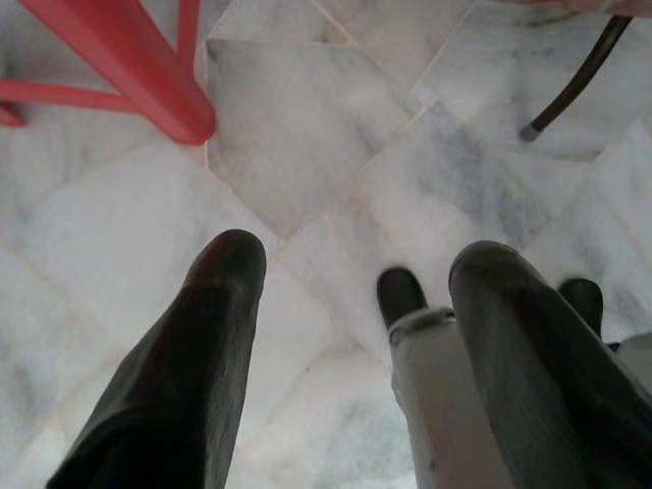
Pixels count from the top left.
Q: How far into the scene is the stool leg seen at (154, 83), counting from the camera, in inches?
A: Approximately 18.5 inches.
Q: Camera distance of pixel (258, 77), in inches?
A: Approximately 25.7 inches.
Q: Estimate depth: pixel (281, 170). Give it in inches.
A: Approximately 25.5 inches.
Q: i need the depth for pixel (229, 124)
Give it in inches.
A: Approximately 25.6 inches.
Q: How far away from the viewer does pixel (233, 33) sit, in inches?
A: Approximately 25.8 inches.
